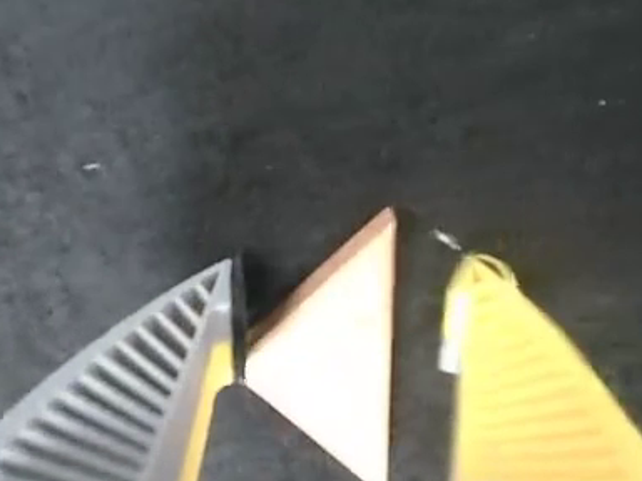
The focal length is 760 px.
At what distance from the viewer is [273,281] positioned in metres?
0.117

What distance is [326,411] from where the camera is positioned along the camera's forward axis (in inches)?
4.64

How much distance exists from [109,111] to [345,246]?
0.040 meters

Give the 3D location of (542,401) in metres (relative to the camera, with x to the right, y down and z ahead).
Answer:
(0.027, 0.020, 0.098)

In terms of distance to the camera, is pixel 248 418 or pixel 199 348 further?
pixel 248 418

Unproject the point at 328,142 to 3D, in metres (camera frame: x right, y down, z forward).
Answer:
(0.001, -0.014, 0.107)

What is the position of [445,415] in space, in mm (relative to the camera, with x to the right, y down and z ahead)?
(20, 28, 130)

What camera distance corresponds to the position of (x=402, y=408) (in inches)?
5.09

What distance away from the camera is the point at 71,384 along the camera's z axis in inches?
3.77

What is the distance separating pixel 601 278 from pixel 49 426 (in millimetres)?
80

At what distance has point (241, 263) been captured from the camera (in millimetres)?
116

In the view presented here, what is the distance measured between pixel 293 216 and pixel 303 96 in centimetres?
1.9

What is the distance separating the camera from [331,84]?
103 mm

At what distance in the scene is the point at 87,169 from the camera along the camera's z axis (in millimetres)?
109

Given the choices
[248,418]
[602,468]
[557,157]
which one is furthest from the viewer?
[248,418]

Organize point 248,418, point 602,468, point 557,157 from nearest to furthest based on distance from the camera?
point 602,468 < point 557,157 < point 248,418

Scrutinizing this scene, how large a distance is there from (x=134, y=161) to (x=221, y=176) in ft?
0.042

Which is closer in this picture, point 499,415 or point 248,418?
point 499,415

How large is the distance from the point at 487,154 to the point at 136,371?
5.6 cm

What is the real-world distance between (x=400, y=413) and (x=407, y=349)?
13 mm

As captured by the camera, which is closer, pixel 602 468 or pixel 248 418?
pixel 602 468

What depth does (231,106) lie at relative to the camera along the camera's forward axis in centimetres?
10.4

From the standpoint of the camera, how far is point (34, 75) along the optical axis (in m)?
0.102
